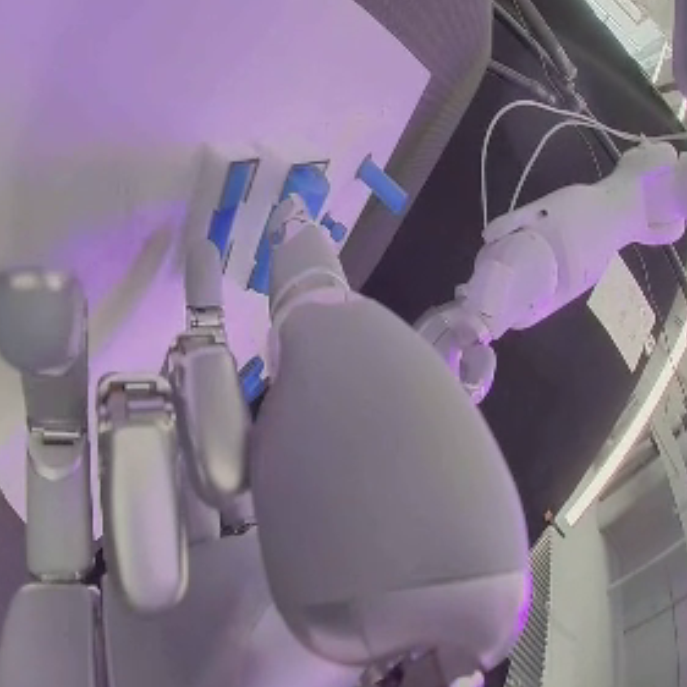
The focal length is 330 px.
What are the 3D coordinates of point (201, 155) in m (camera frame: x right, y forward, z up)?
(-0.053, 0.113, 0.059)

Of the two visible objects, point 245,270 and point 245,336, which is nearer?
point 245,270

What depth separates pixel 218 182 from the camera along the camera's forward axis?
11.7 centimetres

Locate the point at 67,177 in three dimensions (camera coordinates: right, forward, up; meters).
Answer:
(-0.076, 0.067, 0.039)

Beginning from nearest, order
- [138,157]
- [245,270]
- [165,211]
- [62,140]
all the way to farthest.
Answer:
[62,140]
[138,157]
[165,211]
[245,270]

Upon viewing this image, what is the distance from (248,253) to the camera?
6.44 inches

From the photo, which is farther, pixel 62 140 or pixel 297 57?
pixel 297 57

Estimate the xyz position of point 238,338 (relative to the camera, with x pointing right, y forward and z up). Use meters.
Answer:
(-0.088, 0.270, 0.003)

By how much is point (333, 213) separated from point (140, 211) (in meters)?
0.204

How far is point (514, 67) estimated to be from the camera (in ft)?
1.986

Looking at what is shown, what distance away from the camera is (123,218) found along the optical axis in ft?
0.313

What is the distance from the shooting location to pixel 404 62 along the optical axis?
22.8cm

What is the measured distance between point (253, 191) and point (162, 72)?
2.47 inches

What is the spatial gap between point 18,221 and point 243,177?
86mm

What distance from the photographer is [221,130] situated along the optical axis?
11.4 cm

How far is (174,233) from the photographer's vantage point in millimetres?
125

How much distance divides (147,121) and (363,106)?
16.8cm

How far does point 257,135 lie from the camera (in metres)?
0.136

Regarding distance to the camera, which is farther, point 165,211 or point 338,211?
point 338,211

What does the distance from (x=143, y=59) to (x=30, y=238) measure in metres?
0.054

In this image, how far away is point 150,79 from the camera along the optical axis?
0.074 m

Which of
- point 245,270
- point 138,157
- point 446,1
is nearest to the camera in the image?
point 138,157

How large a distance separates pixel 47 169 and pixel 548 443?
1.162 m
